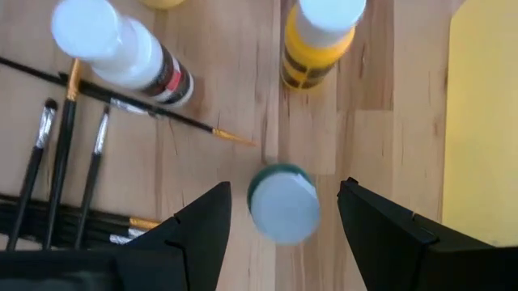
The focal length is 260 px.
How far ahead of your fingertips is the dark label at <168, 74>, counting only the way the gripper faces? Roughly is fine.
It's 6 centimetres.
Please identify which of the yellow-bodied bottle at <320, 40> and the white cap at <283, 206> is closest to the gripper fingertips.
Should be the white cap.
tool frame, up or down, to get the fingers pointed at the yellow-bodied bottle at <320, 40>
It's up in the gripper's frame.
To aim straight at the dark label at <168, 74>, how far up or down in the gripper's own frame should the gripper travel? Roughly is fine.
Shift 4 centimetres up to line up.
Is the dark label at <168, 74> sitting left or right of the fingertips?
Going by the photo, left.
